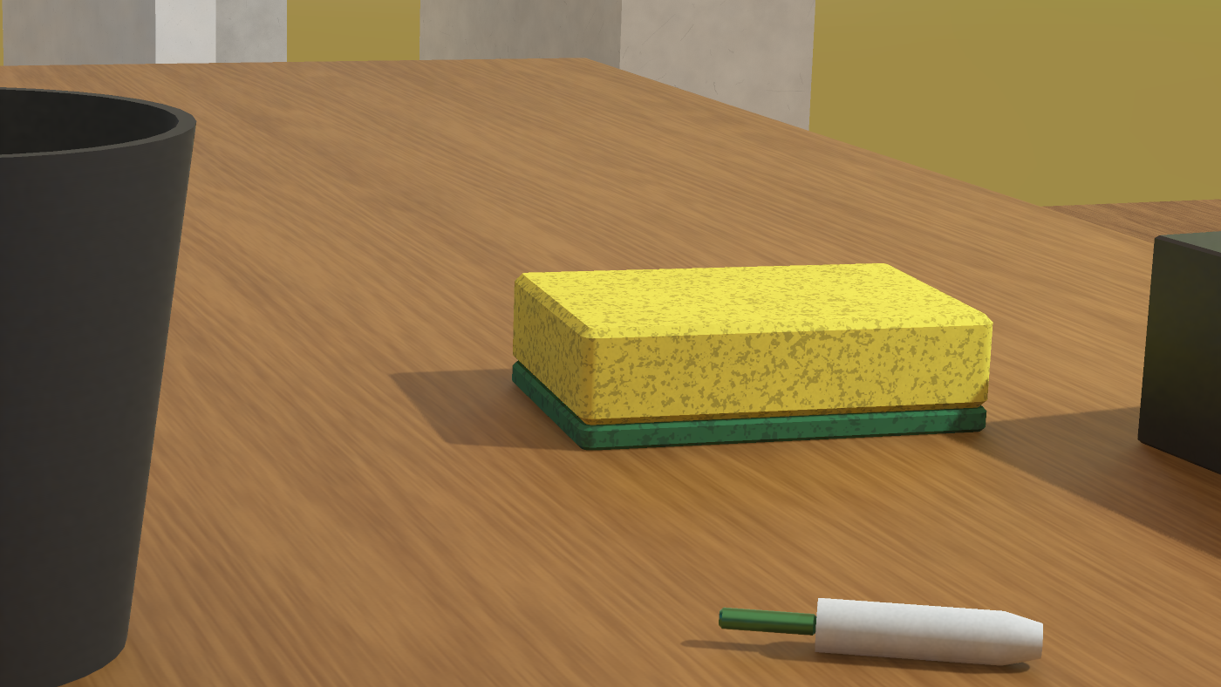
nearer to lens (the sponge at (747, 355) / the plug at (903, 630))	The plug.
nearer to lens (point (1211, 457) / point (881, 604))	Point (881, 604).
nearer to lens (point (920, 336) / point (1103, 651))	Point (1103, 651).
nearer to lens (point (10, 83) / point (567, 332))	Point (567, 332).
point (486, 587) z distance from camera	486 millimetres.
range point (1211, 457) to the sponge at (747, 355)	112 millimetres.
